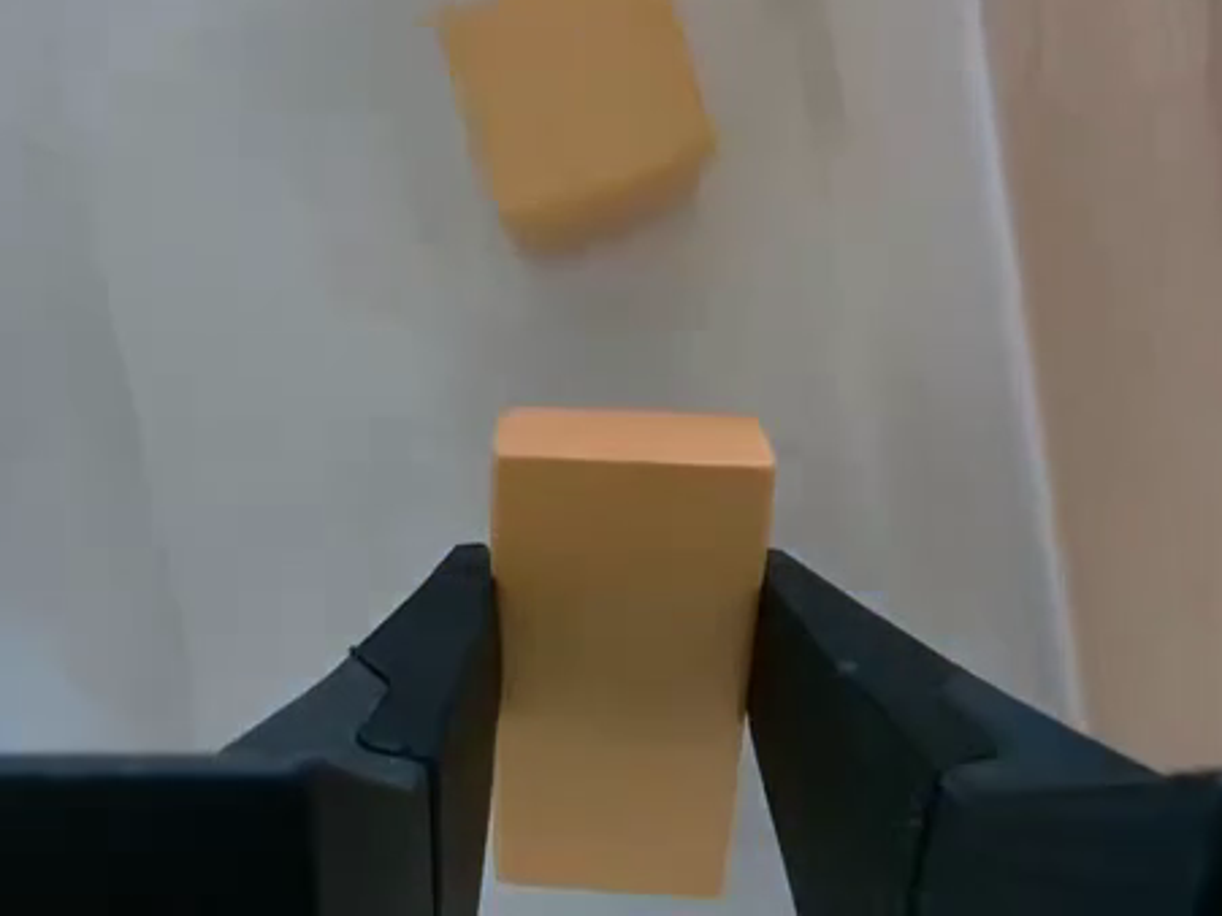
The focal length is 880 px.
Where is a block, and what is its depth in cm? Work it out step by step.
Pixel: (592, 139)
Opposite edges: (469, 140), (691, 71)
Span in pixels = sqrt((691 - 469)^2 + (140 - 71)^2) = 232 px
Real span: about 3.5 cm
Distance from the camera = focal length * real span / span in pixels = 880 * 3.5 / 232 = 13.3 cm
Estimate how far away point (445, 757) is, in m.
0.07
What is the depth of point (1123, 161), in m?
0.15
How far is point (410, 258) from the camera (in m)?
0.16
